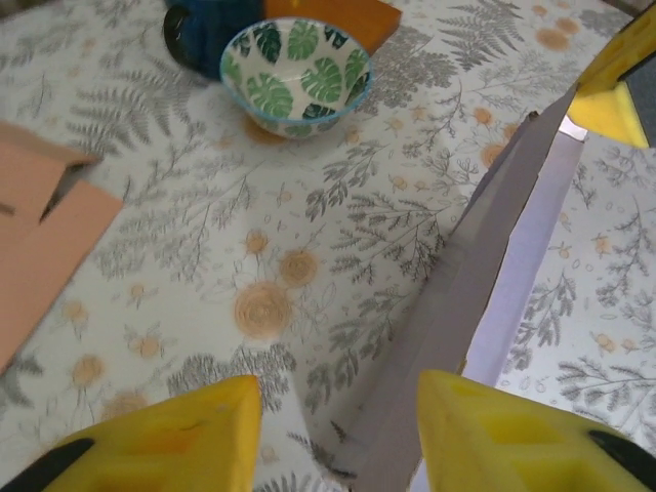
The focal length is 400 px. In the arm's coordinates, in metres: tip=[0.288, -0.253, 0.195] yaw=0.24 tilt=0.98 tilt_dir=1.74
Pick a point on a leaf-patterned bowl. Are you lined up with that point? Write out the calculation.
Leaf-patterned bowl: at (297, 72)
Spot straight below the gripper: (309, 444)
Gap right in the image ≈ -0.019 m
Gap up in the image ≈ 0.313 m
Image right, in the arm's axes = (cos(yaw), sin(yaw)) = (cos(0.24), sin(0.24)) = (0.971, 0.238)
Image up, in the arm's axes = (-sin(yaw), cos(yaw)) = (-0.238, 0.971)
Move = gap right × image right + gap up × image up = -0.019 × (0.971, 0.238) + 0.313 × (-0.238, 0.971) = (-0.093, 0.299) m
Goal = tip + move = (0.288, -0.253) + (-0.093, 0.299) = (0.195, 0.046) m
Distance to move = √((-0.093)² + 0.299²) = 0.313 m
Lined up (within 0.02 m)? 0.313 ≥ 0.02, so no
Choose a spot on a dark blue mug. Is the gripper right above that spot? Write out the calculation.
Dark blue mug: at (199, 26)
Spot straight below the gripper: (309, 444)
Gap right in the image ≈ -0.099 m
Gap up in the image ≈ 0.301 m
Image right, in the arm's axes = (cos(yaw), sin(yaw)) = (cos(0.24), sin(0.24)) = (0.971, 0.238)
Image up, in the arm's axes = (-sin(yaw), cos(yaw)) = (-0.238, 0.971)
Move = gap right × image right + gap up × image up = -0.099 × (0.971, 0.238) + 0.301 × (-0.238, 0.971) = (-0.168, 0.269) m
Goal = tip + move = (0.288, -0.253) + (-0.168, 0.269) = (0.120, 0.016) m
Distance to move = √((-0.168)² + 0.269²) = 0.317 m
Lined up (within 0.02 m)? 0.317 ≥ 0.02, so no
